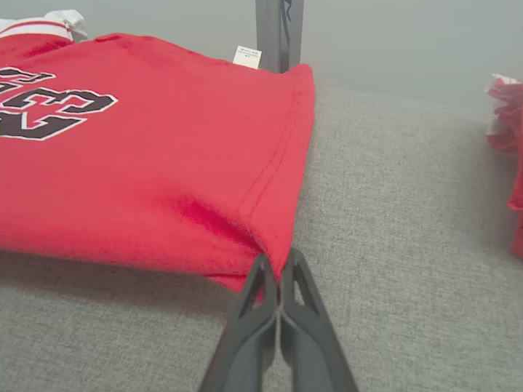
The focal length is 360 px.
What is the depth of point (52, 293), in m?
0.15
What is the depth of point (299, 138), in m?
0.21
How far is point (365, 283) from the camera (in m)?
0.16
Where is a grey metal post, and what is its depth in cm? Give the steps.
Position in the image: (273, 4)
Opposite edges: (255, 5), (302, 5)
Apparent size = 302 - 255 = 47 px
True size ≈ 6.7 cm
Depth = focal length × true size / apparent size = 360 × 6.7 / 47 = 51.3 cm
